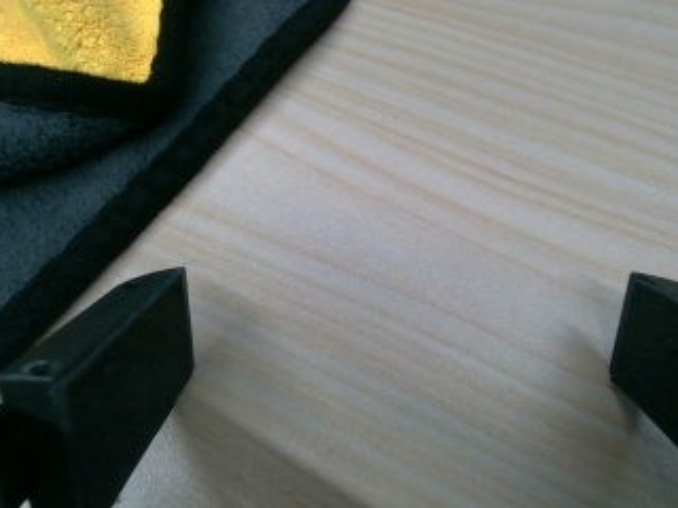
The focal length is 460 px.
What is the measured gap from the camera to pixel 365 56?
14.4 cm

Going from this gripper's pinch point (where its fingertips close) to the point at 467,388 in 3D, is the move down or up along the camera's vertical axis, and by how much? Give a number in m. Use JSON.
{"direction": "down", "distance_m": 0.022}

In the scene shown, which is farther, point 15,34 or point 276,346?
point 15,34

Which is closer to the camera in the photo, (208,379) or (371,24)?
(208,379)

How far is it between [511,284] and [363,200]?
42 mm

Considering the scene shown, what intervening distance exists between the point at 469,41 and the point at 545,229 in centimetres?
7.2

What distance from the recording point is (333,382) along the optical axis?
0.097m

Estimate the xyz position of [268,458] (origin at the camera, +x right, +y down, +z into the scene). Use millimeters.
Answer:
(-14, 40, 91)

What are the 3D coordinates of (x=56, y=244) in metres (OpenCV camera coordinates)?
(-0.066, -0.002, 0.110)

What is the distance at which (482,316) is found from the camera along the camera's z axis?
103mm

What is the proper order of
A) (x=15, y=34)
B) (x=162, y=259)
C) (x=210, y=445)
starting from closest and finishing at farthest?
(x=210, y=445) < (x=162, y=259) < (x=15, y=34)

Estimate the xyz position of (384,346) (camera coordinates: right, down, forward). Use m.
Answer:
(0.010, 0.020, 0.100)

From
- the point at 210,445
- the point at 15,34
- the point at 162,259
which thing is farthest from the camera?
the point at 15,34

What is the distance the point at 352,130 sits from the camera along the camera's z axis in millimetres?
130

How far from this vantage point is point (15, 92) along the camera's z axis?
11.8 centimetres

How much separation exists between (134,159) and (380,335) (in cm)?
7.8

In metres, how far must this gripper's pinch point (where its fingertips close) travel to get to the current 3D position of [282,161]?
0.044

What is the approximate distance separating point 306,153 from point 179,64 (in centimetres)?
4.7

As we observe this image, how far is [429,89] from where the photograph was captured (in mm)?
137

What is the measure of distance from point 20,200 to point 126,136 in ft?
0.098

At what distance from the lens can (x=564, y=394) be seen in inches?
3.71

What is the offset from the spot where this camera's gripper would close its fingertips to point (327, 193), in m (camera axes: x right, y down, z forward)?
(-0.016, -0.022, 0.008)

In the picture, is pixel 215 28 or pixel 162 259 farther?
pixel 215 28

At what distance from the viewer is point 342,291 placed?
0.351 ft

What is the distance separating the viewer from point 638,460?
88 millimetres

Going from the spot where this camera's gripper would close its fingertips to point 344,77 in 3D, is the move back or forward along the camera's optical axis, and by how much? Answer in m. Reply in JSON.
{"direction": "forward", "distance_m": 0.028}

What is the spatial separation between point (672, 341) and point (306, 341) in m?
0.068
